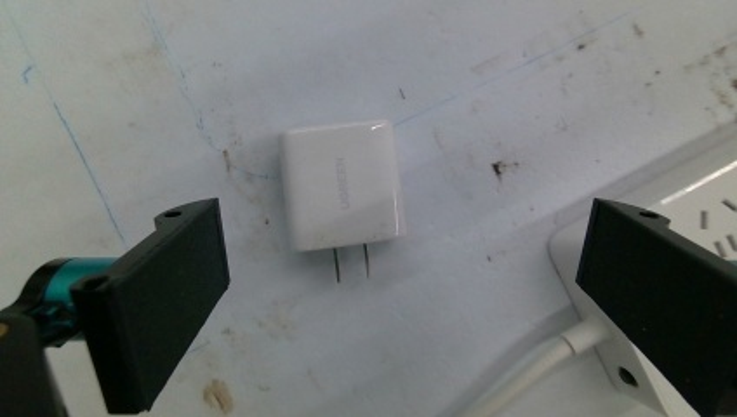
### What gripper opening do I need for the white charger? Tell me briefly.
The width of the white charger is 46 millimetres.

